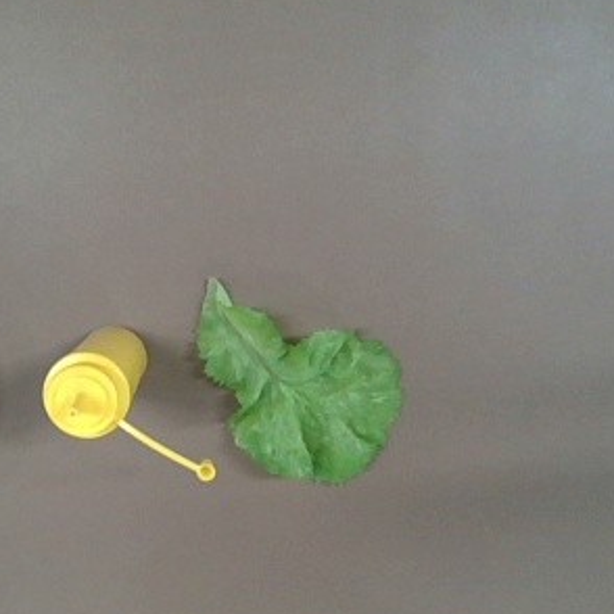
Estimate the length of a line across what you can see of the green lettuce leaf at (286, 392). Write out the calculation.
Real size ≈ 13.8 cm
Endpoints: (205, 362), (387, 430)
Size in the image = √((387 − 205)² + (430 − 362)²) = 194 px
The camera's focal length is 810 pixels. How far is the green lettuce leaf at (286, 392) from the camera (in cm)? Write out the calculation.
Depth = focal length × real size ÷ size in the image = 810 × 13.8 ÷ 194 = 57.6 cm
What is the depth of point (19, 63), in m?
0.536
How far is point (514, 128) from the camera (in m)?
0.543
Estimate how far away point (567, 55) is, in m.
0.534
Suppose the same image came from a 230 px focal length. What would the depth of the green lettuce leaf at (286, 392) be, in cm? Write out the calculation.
Depth = focal length × real size ÷ size in the image = 230 × 13.8 ÷ 194 = 16.4 cm
